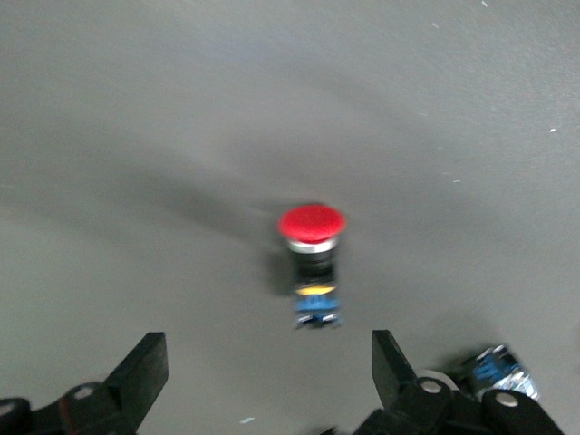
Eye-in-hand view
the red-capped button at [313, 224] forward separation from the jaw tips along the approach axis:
4.9 centimeters.
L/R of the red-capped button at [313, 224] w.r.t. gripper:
Right.
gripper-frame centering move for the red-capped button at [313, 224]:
Right: 2.2 centimeters, then up: 5.6 centimeters.
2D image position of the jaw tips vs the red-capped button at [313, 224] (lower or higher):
Lower.
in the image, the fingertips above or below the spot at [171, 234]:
Below.
